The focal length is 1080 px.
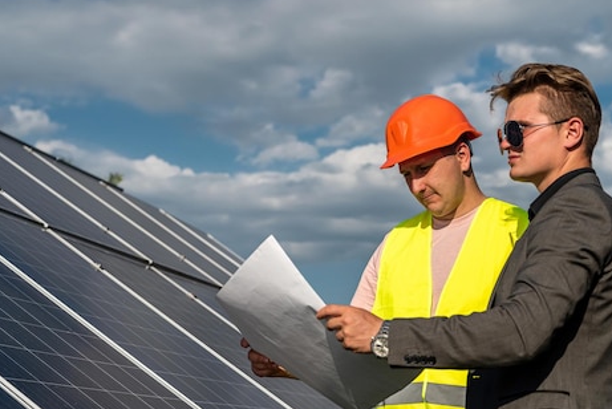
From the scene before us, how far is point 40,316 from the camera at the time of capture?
21.6 feet

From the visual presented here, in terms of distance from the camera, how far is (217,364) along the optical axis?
834 cm

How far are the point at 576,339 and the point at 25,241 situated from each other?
570 centimetres

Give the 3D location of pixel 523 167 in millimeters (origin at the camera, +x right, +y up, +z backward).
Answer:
(738, 124, -3654)

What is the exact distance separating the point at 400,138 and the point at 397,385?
1224 millimetres

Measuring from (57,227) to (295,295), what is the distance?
6.39 metres

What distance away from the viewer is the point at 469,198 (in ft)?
15.3

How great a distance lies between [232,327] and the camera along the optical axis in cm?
1034

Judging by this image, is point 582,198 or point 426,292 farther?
point 426,292

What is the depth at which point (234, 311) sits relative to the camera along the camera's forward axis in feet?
12.7

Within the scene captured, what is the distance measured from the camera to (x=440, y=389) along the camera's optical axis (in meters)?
4.30

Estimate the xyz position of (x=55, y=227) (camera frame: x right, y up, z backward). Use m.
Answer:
(-2.22, -0.21, -9.50)

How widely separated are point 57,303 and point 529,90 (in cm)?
433

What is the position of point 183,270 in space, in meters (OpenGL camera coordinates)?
(-1.35, -0.73, -11.88)

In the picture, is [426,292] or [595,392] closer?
[595,392]

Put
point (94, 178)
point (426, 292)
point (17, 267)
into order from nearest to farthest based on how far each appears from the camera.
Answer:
point (426, 292), point (17, 267), point (94, 178)

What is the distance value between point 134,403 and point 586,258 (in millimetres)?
3643

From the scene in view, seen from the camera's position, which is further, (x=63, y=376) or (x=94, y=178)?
(x=94, y=178)

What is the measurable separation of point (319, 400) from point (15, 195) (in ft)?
10.8

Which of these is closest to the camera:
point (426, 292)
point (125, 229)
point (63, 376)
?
point (426, 292)

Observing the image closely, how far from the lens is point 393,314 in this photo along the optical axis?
4.56 meters

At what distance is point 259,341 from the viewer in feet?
13.0

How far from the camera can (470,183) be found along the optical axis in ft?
15.3
